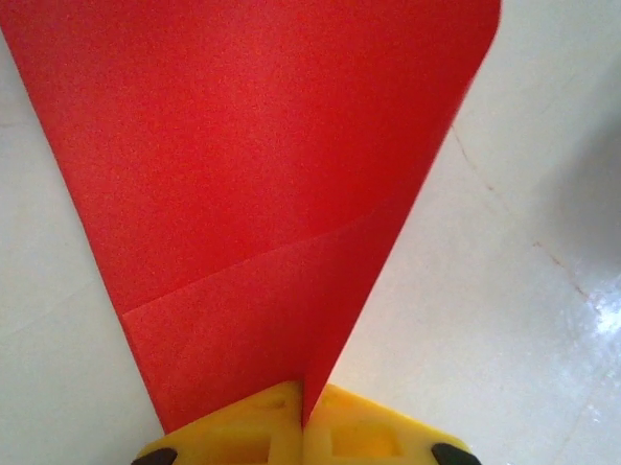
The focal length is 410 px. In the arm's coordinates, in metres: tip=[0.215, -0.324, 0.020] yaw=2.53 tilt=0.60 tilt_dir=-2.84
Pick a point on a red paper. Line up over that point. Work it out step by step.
Red paper: pixel (245, 145)
Where the gripper would land: (297, 397)
Gap right in the image ≈ -0.012 m
Gap up in the image ≈ 0.057 m
Image right, in the arm's axes = (cos(yaw), sin(yaw)) = (cos(2.53), sin(2.53)) = (-0.819, 0.574)
Image up, in the arm's axes = (-sin(yaw), cos(yaw)) = (-0.574, -0.819)
Move = gap right * image right + gap up * image up = -0.012 * (-0.819, 0.574) + 0.057 * (-0.574, -0.819) = (-0.023, -0.054) m
New position = tip + move = (0.215, -0.324) + (-0.023, -0.054) = (0.192, -0.378) m
Distance to move = sqrt((-0.023)^2 + (-0.054)^2) = 0.059 m
Lined up before the move (within 0.02 m)? 0.059 >= 0.02, so no
